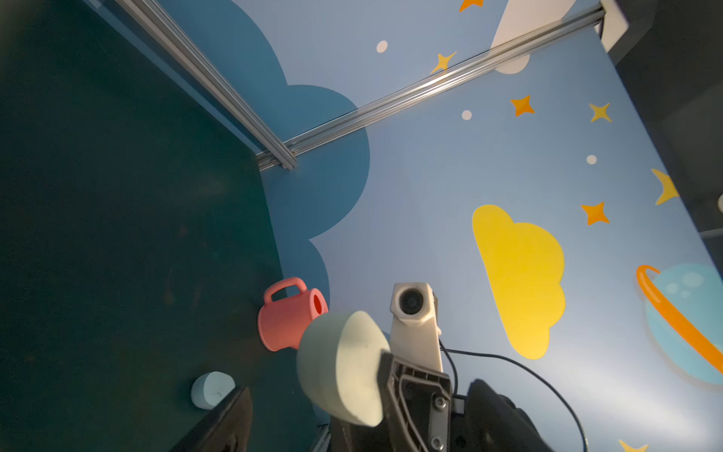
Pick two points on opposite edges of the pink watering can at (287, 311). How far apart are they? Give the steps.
Real span ≈ 12.4 cm
Endpoints: (263, 343), (306, 288)
Span in the image = sqrt((306 - 263)^2 + (343 - 288)^2) = 70 px
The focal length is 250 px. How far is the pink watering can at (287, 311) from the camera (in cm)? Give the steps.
Depth = focal length * real span / span in the image = 250 * 12.4 / 70 = 44.3 cm
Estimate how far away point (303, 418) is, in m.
0.552
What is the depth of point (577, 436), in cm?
52.0
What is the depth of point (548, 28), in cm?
57.8
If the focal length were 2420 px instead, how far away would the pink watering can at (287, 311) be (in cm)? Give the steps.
Depth = focal length * real span / span in the image = 2420 * 12.4 / 70 = 428.7 cm
